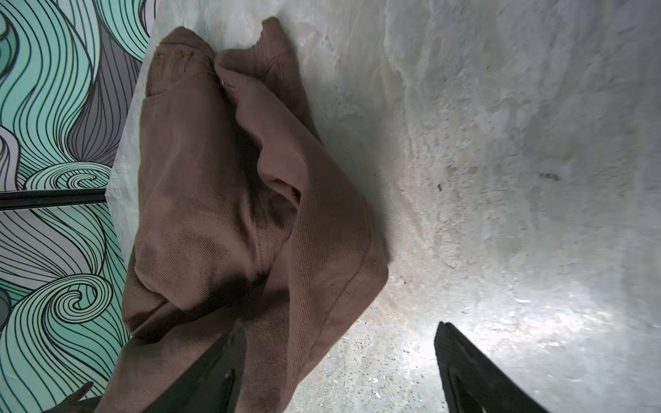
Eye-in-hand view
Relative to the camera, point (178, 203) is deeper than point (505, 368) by 4.2 centimetres.
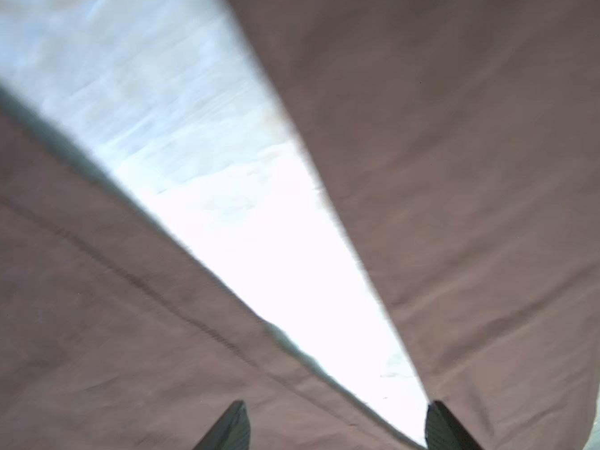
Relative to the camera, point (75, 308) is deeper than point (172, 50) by 4.2 centimetres.
